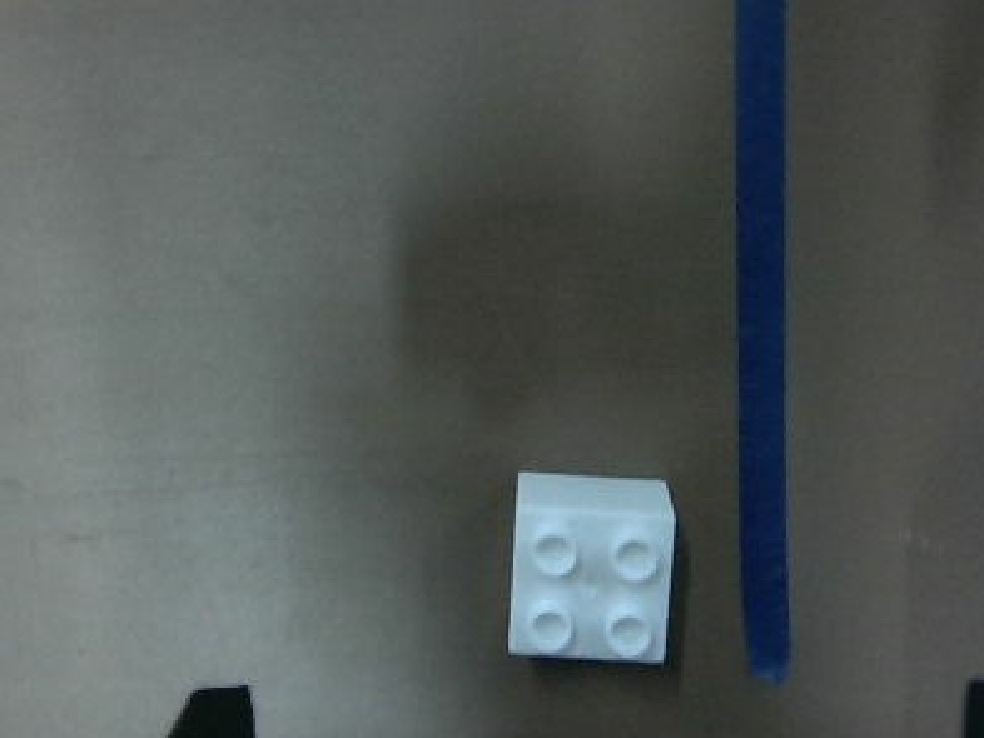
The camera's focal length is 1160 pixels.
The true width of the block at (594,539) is 3 cm.
